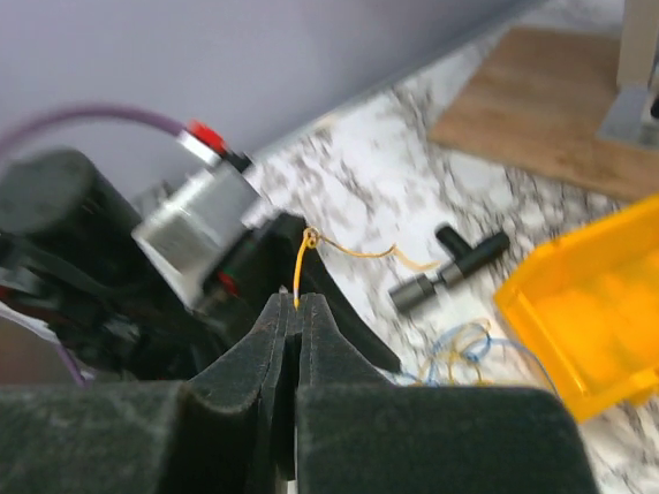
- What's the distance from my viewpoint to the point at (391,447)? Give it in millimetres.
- 31 millimetres
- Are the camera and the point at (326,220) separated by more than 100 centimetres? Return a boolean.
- False
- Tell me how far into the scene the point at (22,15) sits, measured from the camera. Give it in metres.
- 0.480 metres
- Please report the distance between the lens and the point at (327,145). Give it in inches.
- 24.6 inches
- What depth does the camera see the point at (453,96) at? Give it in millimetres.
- 597 millimetres
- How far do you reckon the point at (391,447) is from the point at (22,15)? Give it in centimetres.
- 62.3 centimetres
